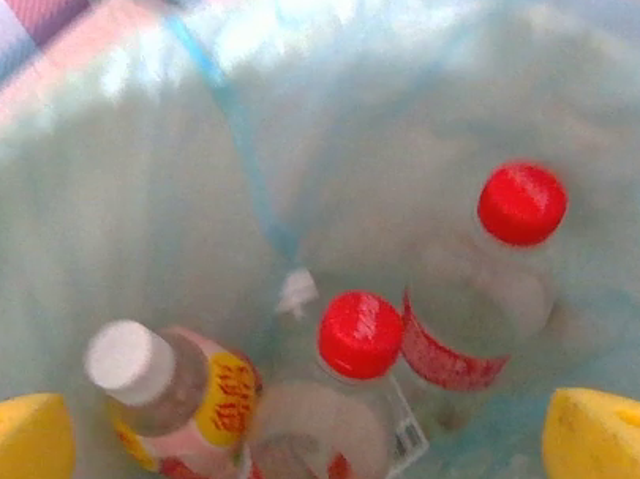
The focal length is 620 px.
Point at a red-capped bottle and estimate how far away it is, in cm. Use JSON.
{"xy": [315, 460], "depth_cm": 24.7}
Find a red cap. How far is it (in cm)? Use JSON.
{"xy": [361, 326], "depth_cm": 22.0}
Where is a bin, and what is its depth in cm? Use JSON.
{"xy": [283, 128], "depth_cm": 25.9}
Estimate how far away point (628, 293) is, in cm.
22.2
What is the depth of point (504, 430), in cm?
32.2
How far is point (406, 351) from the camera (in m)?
0.306
